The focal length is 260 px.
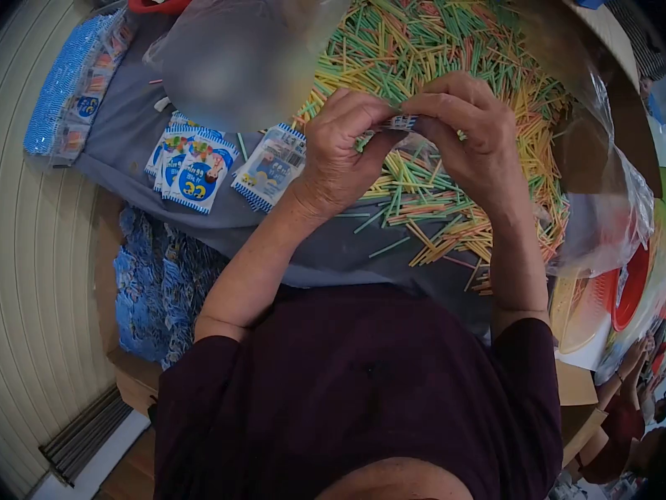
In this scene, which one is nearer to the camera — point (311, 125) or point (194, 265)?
point (311, 125)

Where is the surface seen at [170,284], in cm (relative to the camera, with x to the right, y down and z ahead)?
(-39.1, 8.4, 52.5)

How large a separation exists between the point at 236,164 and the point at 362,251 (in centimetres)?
21.7

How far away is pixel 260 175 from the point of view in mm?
318

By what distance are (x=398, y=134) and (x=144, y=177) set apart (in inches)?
14.97

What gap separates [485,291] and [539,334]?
6.17 inches

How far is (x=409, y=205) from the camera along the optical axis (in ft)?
1.10

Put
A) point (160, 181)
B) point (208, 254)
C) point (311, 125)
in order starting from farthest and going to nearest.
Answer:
point (208, 254) > point (160, 181) > point (311, 125)

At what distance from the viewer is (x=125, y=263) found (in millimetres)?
580

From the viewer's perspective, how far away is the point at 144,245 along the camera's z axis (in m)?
0.58

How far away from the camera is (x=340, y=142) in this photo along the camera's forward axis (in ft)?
0.61

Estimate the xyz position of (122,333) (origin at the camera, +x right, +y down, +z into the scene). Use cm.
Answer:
(-70.9, 28.2, 61.5)

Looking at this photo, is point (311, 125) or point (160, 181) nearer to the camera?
point (311, 125)

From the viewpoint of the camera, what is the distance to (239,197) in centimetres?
33.6

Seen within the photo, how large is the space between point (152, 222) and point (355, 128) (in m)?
0.64

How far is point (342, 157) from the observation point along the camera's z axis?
19.6 centimetres

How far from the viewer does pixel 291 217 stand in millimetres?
240

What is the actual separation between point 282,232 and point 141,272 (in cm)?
63.2

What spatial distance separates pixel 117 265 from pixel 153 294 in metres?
0.16

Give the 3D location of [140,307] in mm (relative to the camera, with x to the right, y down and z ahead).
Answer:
(-587, 175, 608)

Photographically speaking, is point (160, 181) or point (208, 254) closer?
point (160, 181)

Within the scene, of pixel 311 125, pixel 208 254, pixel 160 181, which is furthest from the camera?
pixel 208 254

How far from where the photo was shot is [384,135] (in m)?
0.21
